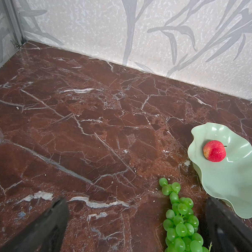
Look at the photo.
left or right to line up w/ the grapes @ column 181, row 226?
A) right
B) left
A
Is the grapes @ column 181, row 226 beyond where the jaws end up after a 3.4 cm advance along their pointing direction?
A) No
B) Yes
B
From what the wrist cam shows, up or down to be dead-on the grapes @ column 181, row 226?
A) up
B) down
B
